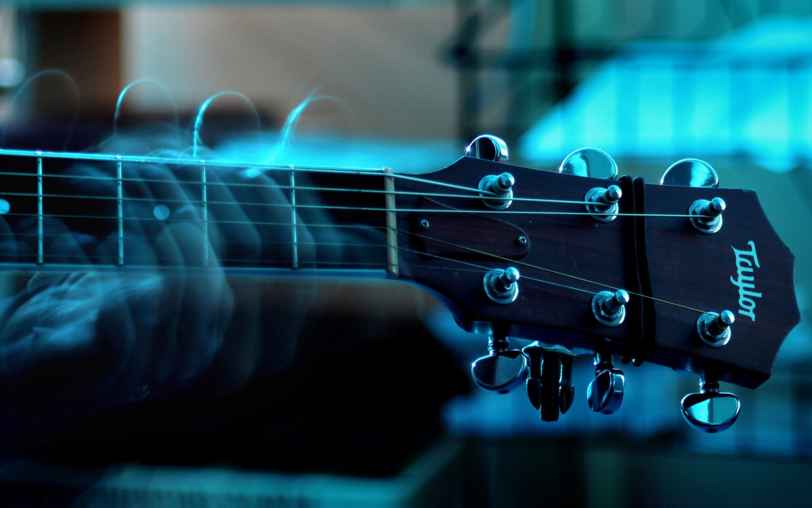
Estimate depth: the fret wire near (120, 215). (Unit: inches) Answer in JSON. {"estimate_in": 14.5}
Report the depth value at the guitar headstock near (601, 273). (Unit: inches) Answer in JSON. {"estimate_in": 15.2}
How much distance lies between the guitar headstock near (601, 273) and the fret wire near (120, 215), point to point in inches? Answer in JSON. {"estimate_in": 7.9}
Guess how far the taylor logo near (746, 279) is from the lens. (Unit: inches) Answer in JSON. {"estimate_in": 15.5}
